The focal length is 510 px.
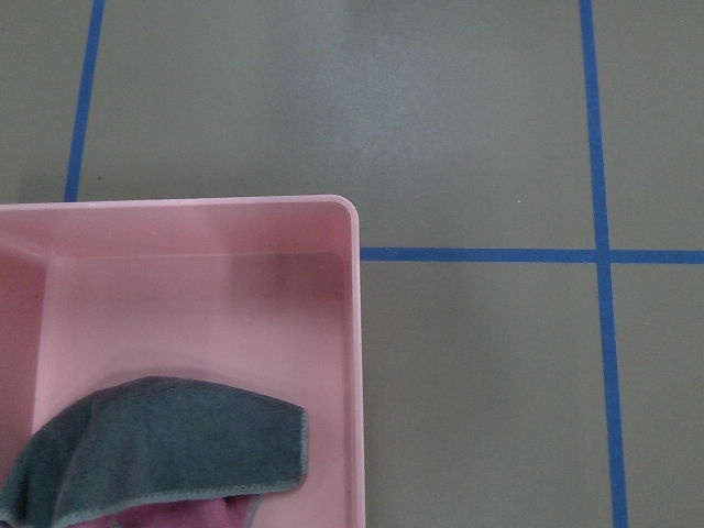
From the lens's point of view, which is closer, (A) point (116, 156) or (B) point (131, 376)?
(B) point (131, 376)

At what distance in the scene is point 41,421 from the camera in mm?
350

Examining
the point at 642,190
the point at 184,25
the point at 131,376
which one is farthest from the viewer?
the point at 184,25

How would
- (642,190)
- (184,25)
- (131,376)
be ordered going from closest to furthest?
(131,376), (642,190), (184,25)

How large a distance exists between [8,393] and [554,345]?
37.3 centimetres

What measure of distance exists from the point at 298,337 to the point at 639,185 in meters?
0.274

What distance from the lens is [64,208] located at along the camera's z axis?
0.915ft

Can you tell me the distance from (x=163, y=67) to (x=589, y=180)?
33.7cm

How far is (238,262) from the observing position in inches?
14.37

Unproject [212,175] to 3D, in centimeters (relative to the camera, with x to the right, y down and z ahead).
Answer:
(-10.5, -6.5, 38.1)

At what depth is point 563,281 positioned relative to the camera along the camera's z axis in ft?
1.200

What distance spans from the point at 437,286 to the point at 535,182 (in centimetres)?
10.8

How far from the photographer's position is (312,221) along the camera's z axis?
30.3 cm

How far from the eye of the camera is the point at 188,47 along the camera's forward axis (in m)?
0.399

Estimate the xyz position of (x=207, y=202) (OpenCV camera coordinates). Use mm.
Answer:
(-80, -33, 278)

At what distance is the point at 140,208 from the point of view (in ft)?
0.925

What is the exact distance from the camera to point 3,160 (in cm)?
38.6

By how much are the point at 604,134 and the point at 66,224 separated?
14.88 inches

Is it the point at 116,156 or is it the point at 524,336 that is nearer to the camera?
the point at 524,336

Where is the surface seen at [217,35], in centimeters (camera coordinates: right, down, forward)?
(-10.7, -17.9, 40.0)

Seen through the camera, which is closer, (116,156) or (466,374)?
(466,374)

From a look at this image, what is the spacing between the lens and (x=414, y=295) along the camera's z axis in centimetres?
36.4

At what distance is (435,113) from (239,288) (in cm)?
19.6
